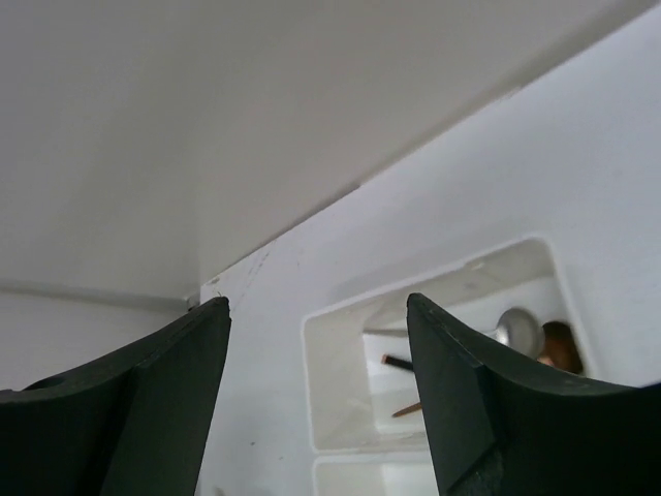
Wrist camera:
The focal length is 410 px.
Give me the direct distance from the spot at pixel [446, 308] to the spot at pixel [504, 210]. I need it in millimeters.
116 millimeters
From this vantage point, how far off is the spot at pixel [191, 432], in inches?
4 inches
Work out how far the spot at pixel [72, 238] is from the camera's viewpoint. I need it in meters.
0.58 meters
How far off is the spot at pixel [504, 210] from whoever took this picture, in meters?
0.41 meters
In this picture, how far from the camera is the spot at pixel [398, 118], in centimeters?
47 centimeters
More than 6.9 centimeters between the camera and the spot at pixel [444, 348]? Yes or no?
yes
